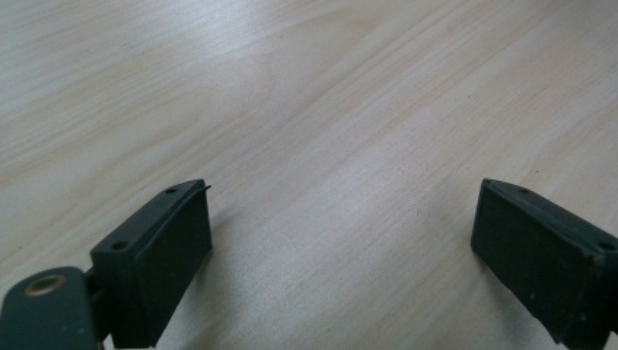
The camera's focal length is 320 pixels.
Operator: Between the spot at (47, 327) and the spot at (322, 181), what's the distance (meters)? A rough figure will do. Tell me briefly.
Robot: Just about 0.08 m.
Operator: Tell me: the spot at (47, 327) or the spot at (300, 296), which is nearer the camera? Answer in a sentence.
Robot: The spot at (47, 327) is the nearer one.
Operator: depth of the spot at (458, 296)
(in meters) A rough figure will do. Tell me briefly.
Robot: 0.09 m, roughly.
